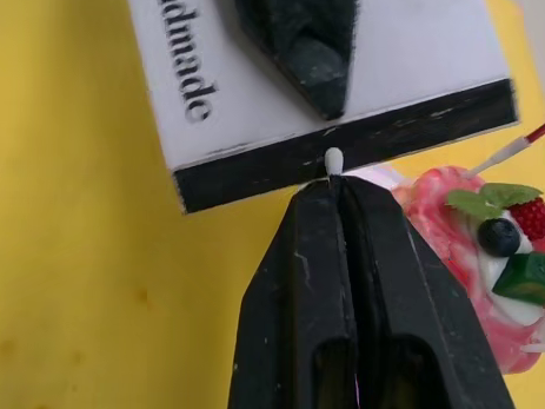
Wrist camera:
(1) Give me a length estimate for the black strip at (x=390, y=134). [millimeters]
Solution: 83
(2) Let me know the depth of the black strip at (x=390, y=134). [millimeters]
Solution: 110
